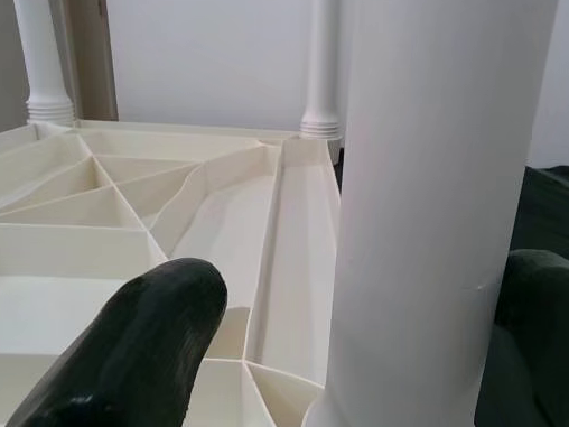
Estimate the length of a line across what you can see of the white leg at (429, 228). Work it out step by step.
Real size ≈ 3.1 cm
Edges: (341, 216), (508, 240)
Size in the image = sqrt((508 - 341)^2 + (240 - 216)^2) = 169 px
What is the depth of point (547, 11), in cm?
7.0
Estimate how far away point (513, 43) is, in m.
0.068
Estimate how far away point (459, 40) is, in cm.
6.7
